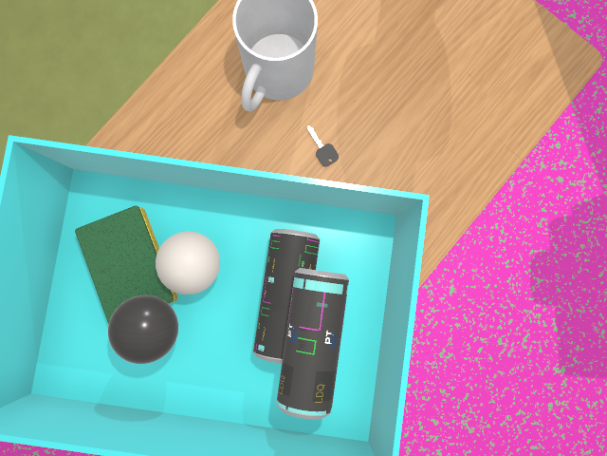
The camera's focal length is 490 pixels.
Q1. What distance is the ball located at (188, 262) from the camera at?
A1. Roughly 476 mm from the viewpoint.

Q2. What distance is the spot at (447, 243) from the camera at?
A2. Roughly 551 mm from the viewpoint.

Q3. What distance is the key located at (323, 150) from the camera at?
A3. Roughly 556 mm from the viewpoint.

Q4. What distance is the sponge located at (122, 258) from the camera at?
A4. Roughly 516 mm from the viewpoint.

